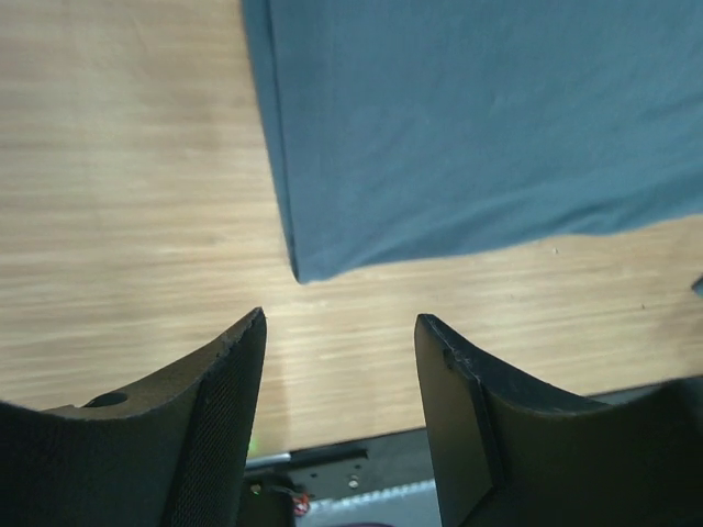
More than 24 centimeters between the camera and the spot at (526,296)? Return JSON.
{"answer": true}
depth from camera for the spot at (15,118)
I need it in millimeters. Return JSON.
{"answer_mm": 161}
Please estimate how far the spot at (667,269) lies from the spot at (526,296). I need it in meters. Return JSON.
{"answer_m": 0.123}
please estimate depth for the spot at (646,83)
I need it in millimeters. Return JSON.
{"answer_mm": 220}
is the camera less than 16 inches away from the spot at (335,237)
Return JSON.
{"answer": true}
